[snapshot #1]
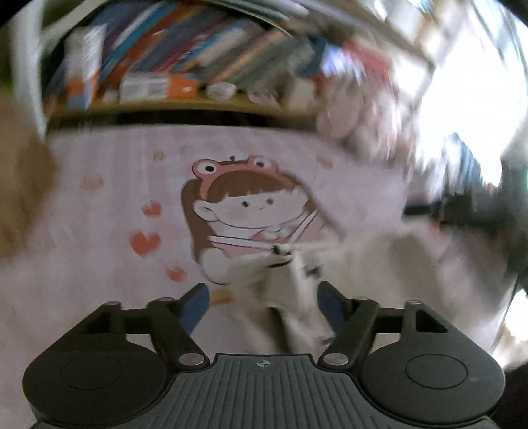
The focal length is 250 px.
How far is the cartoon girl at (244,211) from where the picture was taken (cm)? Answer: Its depth is about 33.8 centimetres.
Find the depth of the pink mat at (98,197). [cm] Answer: Looks like 27.8 centimetres.
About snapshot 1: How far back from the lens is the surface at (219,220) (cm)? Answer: About 31.6 centimetres.
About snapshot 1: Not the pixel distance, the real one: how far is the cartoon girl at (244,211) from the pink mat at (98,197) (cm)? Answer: ~20.5 centimetres
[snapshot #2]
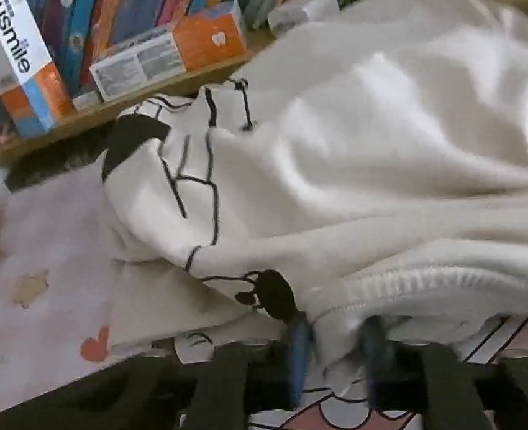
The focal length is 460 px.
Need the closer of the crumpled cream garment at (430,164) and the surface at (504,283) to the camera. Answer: The surface at (504,283) is nearer the lens.
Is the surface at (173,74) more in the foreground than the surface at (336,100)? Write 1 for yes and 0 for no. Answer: 0
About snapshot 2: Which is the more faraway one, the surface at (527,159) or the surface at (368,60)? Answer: The surface at (368,60).
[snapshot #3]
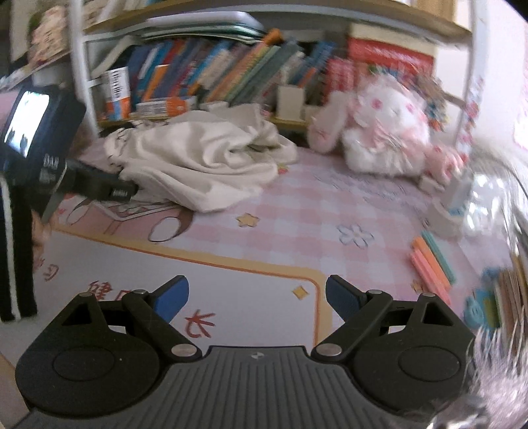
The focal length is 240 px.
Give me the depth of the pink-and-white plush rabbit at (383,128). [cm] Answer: It's roughly 34.2 centimetres from the lens.
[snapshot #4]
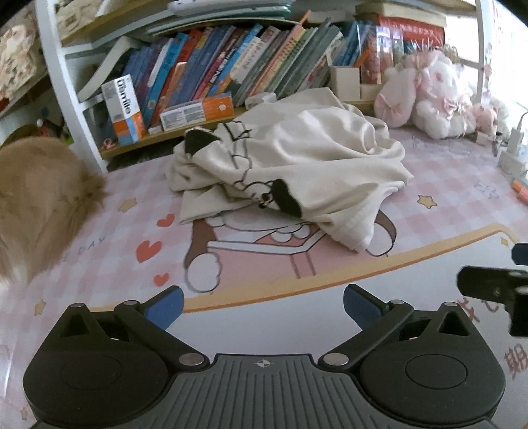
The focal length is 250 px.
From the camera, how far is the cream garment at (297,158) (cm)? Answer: The cream garment at (297,158) sits about 24.3 centimetres away.
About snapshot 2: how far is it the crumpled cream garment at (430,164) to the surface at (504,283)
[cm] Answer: Around 6.1 centimetres, point to point.
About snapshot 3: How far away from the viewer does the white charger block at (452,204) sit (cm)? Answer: About 25.8 centimetres.
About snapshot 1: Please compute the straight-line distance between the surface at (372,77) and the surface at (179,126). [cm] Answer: Estimated: 52.7 centimetres.
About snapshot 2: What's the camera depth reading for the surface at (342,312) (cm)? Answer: The depth is 14.2 centimetres.
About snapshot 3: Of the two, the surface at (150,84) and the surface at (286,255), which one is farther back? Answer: Looks like the surface at (150,84).
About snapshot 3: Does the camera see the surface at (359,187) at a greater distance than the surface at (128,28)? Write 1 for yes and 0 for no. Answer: 0
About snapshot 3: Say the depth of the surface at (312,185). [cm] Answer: It's roughly 35.5 centimetres from the lens.
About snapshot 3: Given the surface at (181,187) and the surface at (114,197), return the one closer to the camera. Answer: The surface at (114,197) sits closer.
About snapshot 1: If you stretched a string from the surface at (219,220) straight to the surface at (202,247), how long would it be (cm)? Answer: Just about 4.9 centimetres.
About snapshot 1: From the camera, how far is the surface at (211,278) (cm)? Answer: It's about 25.8 centimetres away.
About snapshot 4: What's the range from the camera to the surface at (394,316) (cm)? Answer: Roughly 7.8 centimetres.
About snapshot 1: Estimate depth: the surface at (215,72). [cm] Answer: About 44.9 centimetres from the camera.
